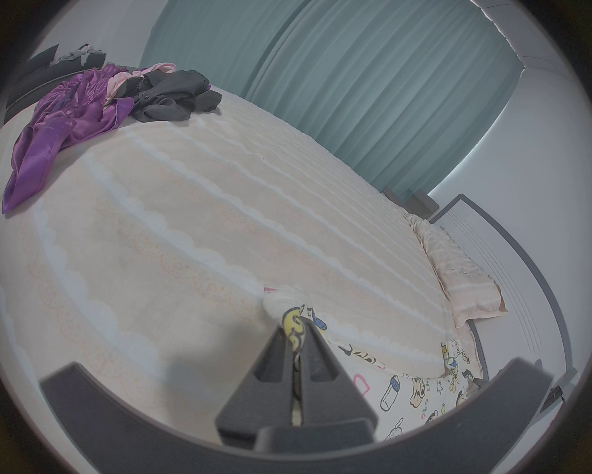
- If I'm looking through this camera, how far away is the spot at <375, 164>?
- 117.9 cm
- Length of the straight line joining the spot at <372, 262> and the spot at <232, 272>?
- 22.5 cm
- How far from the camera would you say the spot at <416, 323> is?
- 21.0 cm
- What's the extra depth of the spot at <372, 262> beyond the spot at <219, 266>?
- 14.0 cm
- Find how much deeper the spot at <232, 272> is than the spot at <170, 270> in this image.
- 2.7 cm
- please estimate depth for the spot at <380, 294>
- 20.5 cm
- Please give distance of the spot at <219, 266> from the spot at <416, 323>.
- 30.7 cm
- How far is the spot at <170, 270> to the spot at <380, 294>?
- 24.4 cm
